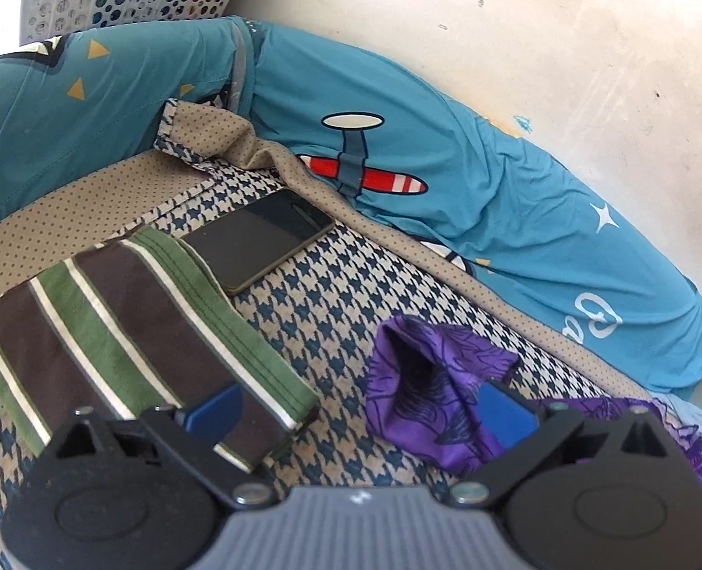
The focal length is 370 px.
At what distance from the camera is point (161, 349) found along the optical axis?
0.662 ft

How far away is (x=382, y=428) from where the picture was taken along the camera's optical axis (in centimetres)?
25.7

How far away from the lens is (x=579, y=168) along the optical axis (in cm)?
42.1

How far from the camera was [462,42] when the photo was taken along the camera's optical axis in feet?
1.315

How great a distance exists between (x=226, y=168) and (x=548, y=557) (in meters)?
0.479

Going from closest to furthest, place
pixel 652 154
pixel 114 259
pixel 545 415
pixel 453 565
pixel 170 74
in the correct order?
pixel 453 565, pixel 545 415, pixel 114 259, pixel 170 74, pixel 652 154

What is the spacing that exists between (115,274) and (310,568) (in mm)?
226

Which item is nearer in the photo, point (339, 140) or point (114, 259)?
point (114, 259)

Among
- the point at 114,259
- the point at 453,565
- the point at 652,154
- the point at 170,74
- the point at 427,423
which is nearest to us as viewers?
the point at 453,565

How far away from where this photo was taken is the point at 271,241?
0.348 m

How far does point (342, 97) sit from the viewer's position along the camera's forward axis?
415 mm

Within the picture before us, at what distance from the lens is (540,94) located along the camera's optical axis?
15.54 inches

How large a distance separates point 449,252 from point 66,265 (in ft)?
1.266

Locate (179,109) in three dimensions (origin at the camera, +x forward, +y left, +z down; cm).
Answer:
(34.8, 19.4, -19.9)

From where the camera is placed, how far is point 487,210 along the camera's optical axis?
1.334 feet

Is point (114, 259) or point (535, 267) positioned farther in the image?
point (535, 267)

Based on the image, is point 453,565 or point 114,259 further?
point 114,259

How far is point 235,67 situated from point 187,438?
18.18 inches

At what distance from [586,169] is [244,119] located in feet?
1.517

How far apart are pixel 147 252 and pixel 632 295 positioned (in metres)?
0.535

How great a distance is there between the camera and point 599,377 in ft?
1.287

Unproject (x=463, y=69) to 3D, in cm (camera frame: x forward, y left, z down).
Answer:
(42.2, -15.1, -29.6)

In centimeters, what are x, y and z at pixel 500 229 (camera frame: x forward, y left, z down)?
(41.0, -17.8, -6.8)
